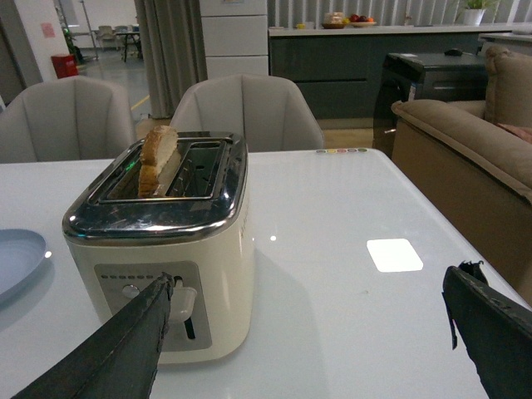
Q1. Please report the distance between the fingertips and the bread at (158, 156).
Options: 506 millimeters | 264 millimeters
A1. 264 millimeters

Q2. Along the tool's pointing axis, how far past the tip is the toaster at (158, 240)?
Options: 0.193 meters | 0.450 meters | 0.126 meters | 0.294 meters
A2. 0.126 meters

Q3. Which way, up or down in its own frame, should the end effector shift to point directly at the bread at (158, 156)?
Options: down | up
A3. down

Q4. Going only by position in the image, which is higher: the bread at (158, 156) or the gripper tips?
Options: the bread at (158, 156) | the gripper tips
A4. the bread at (158, 156)

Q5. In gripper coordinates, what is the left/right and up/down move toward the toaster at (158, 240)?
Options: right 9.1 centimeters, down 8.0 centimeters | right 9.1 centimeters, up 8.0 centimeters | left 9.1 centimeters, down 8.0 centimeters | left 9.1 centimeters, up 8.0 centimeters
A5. left 9.1 centimeters, down 8.0 centimeters

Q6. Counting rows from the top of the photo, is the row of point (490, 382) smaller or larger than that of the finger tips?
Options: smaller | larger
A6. larger

